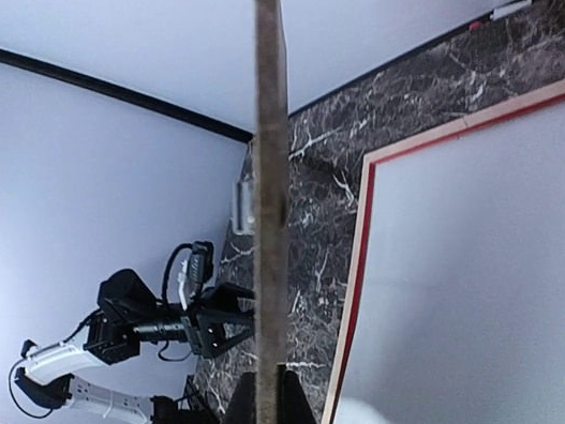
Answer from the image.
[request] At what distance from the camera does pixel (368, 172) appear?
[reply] 50 cm
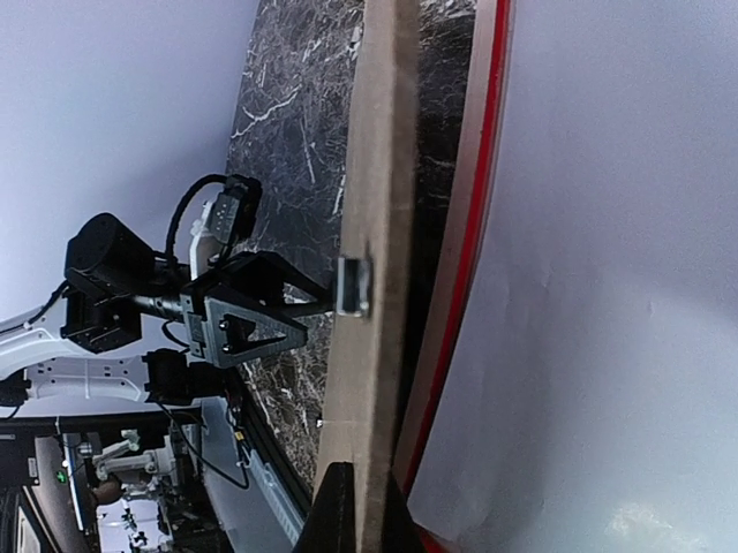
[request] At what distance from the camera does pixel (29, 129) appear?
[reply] 49 cm
